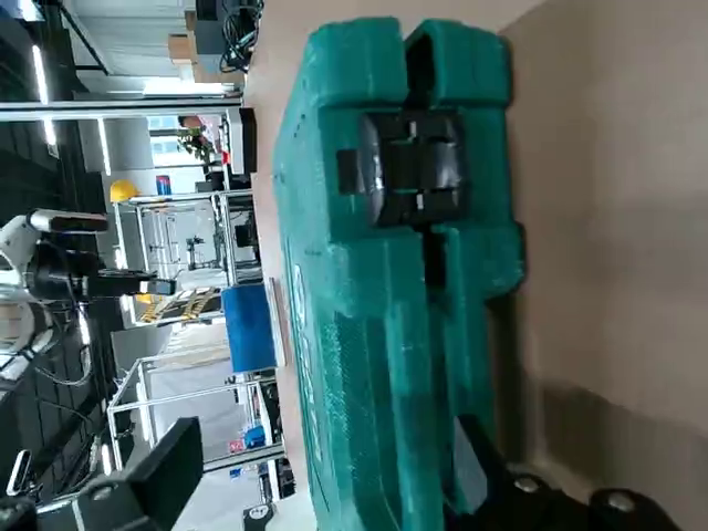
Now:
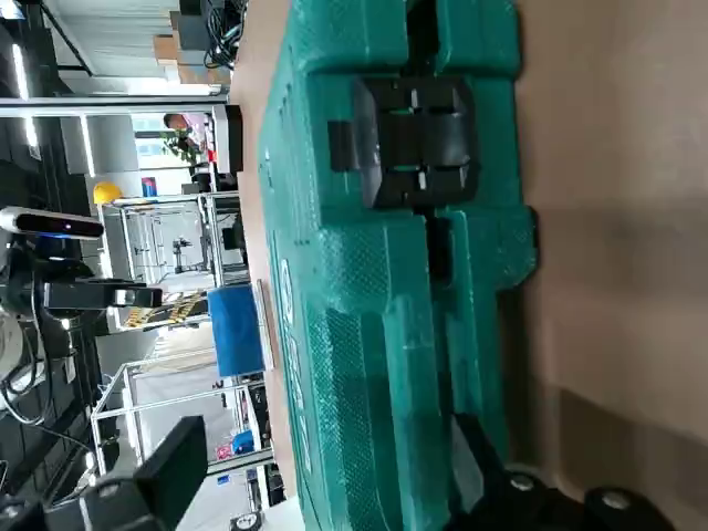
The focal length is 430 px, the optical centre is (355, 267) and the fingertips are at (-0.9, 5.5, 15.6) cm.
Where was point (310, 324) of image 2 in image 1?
[320, 326]
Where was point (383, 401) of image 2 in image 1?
[385, 395]
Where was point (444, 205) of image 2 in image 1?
[439, 222]
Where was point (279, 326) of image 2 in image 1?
[291, 325]
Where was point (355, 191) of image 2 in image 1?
[360, 211]
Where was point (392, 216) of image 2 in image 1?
[392, 232]
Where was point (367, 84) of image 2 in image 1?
[371, 118]
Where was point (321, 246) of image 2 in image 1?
[330, 258]
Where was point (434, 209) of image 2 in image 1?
[430, 225]
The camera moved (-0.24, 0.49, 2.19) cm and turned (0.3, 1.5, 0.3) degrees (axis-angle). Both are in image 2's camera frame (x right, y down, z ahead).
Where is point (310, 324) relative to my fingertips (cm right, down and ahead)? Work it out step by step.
Match in image 1: (320, 326)
Lens distortion: small
With the camera's turn undone = (320, 326) rotated by (-0.3, -1.5, -0.3) degrees = (309, 329)
Disparity in y = 329 - 324 = 5 px, too small to triangulate
Depth by eye ~ 18.8 cm
Right of the camera = (x - centre x) * depth / focal length = (310 - 355) * 18.8 / 430 = -2.0 cm
Down from the camera = (y - centre y) * depth / focal length = (324 - 267) * 18.8 / 430 = 2.5 cm
Offset = (right, down, depth) - fingertips = (-2.0, 2.5, 18.8) - (-0.9, 5.5, 15.6) = (-1.1, -3.0, 3.2) cm
Between the fingers? no
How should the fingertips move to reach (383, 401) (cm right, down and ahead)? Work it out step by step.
Match in image 1: (385, 395)
Lens distortion: small
With the camera's turn undone = (385, 395) rotated by (-0.3, -1.5, -0.3) degrees = (374, 397)
Disparity in x = 374 - 383 = -9 px, too small to triangulate
Depth by eye ~ 18.1 cm
Right of the camera = (x - centre x) * depth / focal length = (383 - 355) * 18.1 / 430 = 1.2 cm
Down from the camera = (y - centre y) * depth / focal length = (401 - 267) * 18.1 / 430 = 5.6 cm
Offset = (right, down, depth) - fingertips = (1.2, 5.6, 18.1) - (-0.9, 5.5, 15.6) = (2.1, 0.1, 2.5) cm
Between the fingers? no
